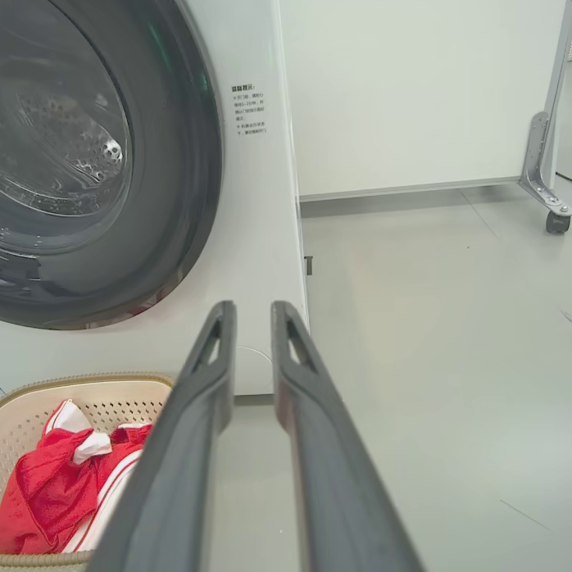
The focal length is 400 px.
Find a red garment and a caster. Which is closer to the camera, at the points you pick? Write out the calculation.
Red garment: at (53, 487), depth ~ 44.3 cm
Caster: at (556, 224), depth ~ 85.6 cm
Depths: 44.3 < 85.6
Answer: red garment
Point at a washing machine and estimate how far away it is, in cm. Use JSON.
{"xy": [35, 124], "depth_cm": 42.6}
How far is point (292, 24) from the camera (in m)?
0.80
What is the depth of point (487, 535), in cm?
43.6
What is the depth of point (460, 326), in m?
0.70
